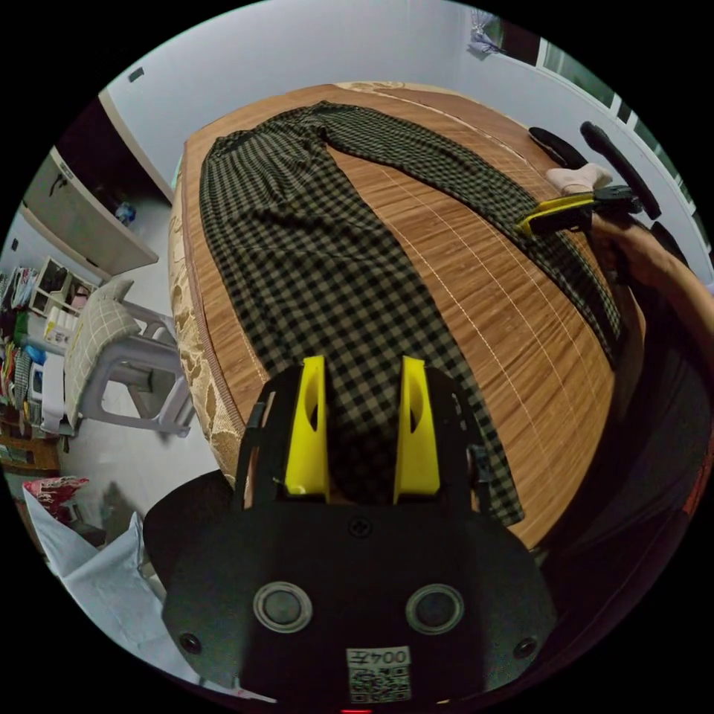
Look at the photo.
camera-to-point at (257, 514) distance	4.7 cm
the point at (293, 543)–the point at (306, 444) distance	3.8 cm
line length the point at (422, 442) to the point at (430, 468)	1.1 cm
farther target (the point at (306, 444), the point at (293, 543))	the point at (306, 444)
